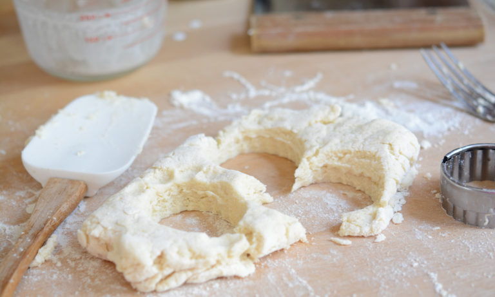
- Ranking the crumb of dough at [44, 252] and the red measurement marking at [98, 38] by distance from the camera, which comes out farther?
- I'd go with the red measurement marking.
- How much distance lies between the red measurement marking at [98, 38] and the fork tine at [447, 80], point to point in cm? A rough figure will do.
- That's roughly 27 cm.
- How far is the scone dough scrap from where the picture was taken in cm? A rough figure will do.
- Somewhere near 48 cm.
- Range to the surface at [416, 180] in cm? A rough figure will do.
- The camera is 52 cm from the surface at [416, 180].
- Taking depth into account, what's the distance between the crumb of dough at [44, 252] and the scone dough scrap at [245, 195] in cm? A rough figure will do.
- The distance is about 13 cm.
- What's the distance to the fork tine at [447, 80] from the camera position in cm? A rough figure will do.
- Around 61 cm.
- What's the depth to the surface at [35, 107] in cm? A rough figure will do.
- 61 cm, roughly.
